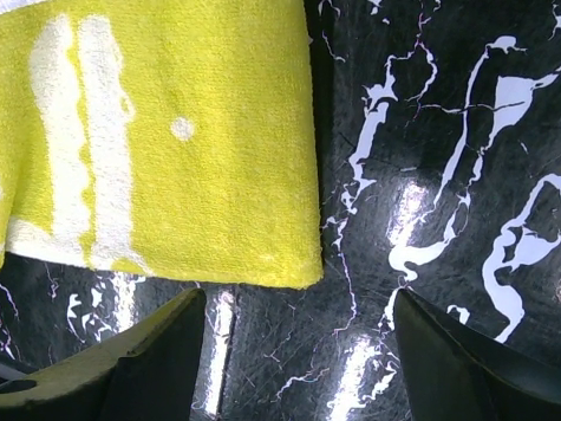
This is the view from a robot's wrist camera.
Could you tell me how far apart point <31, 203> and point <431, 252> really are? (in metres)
0.20 metres

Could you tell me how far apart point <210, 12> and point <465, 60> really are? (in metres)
0.09 metres

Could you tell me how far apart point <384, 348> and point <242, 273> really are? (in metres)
0.08 metres

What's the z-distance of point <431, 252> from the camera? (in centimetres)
20 centimetres

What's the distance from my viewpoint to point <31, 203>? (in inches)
9 inches

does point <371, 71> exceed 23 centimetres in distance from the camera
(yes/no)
No

